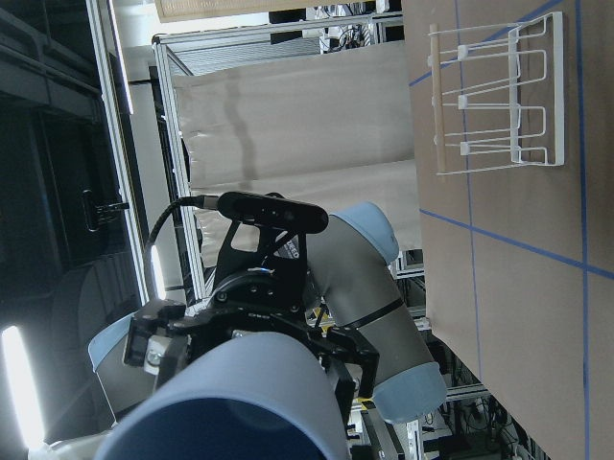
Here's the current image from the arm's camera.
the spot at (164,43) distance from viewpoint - 193 centimeters
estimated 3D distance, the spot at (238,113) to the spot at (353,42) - 69 centimeters
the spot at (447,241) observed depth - 124 centimeters
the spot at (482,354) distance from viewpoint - 111 centimeters
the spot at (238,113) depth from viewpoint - 195 centimeters
